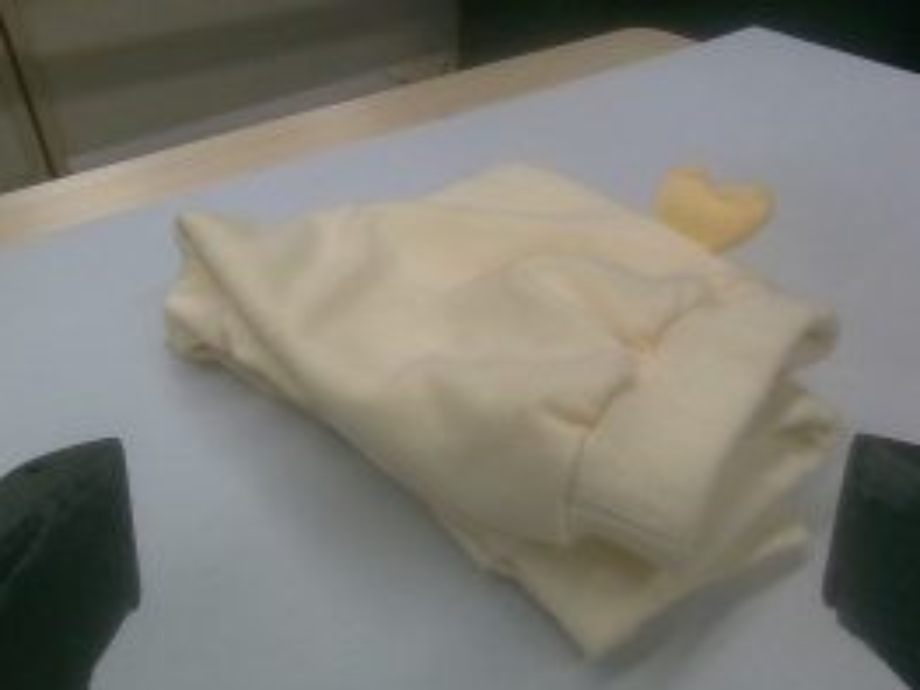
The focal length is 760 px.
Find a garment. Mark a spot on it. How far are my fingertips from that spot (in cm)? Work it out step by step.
Where the fingertips would meet: pixel (467, 471), depth: about 11.4 cm
Garment: pixel (501, 352), depth: about 19.0 cm
Ahead = object depth - fingertip depth = 19.0 - 11.4 = 7.6 cm
Right of the fingertips: about 1.5 cm
Down from the fingertips: about -2.5 cm
Total distance = sqrt(ahead^2 + right^2 + down^2) = sqrt(7.6^2 + 1.5^2 + (-2.5)^2) = 8.1 cm
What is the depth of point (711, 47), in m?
0.517
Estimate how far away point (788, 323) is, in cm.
18.6
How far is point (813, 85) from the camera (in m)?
0.461
